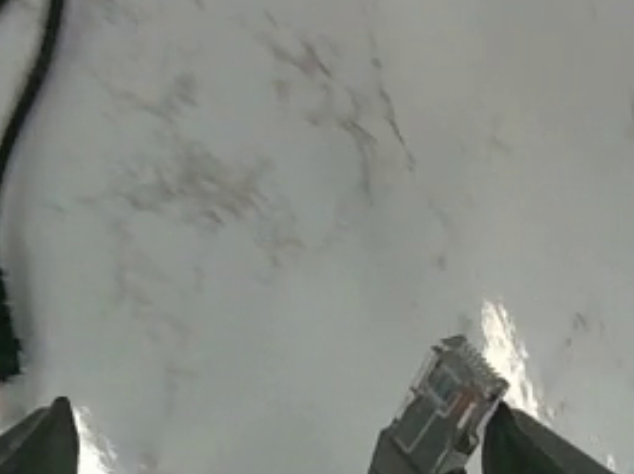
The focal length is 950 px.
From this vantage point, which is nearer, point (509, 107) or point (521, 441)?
point (521, 441)

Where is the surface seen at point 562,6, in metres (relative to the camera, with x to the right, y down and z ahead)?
(0.066, -0.062, 0.261)

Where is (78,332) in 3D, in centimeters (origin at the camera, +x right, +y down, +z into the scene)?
(-6.9, 2.8, 27.1)

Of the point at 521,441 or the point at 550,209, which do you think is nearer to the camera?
the point at 521,441

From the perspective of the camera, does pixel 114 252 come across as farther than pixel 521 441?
Yes

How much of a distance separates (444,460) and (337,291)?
11.0 centimetres

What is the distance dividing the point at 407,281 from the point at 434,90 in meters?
0.053

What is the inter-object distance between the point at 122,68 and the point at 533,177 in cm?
11.8

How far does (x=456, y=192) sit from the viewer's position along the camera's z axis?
0.865 feet

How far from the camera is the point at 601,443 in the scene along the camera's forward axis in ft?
0.861

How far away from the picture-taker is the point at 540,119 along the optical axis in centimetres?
26.2

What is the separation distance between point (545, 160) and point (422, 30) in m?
0.049

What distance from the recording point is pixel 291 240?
0.267m

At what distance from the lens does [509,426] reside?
0.446 ft

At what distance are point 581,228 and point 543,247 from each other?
1.2cm

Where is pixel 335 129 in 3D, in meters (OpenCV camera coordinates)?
(0.005, -0.029, 0.266)

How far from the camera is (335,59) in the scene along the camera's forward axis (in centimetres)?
26.5

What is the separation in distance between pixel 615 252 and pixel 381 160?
0.069 m

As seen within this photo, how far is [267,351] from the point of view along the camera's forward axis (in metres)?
0.268

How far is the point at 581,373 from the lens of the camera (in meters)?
0.263

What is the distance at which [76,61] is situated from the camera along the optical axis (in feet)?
0.884
